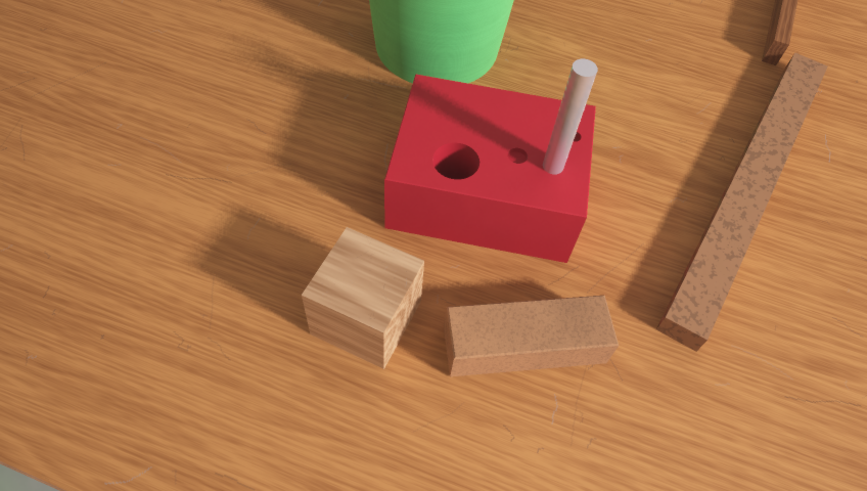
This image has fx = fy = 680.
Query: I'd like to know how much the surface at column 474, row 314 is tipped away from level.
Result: ~0°
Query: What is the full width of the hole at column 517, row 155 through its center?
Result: ~0.4 inches
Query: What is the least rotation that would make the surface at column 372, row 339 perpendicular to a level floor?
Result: ~0°
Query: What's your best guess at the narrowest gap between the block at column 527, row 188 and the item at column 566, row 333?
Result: ~1.2 inches
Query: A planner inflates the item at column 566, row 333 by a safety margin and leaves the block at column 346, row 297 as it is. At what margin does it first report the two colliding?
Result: ~0.6 inches
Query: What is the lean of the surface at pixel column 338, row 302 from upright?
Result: ~90°
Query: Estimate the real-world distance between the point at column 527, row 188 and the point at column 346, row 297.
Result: ~4.1 inches
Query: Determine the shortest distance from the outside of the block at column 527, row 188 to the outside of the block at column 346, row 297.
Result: ~1.2 inches
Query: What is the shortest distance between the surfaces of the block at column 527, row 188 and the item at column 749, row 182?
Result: ~2.2 inches
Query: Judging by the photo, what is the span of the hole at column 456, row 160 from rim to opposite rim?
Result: ~0.9 inches
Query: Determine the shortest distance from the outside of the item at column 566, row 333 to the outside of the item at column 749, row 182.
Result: ~1.2 inches
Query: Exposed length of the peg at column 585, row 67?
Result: ~2.6 inches
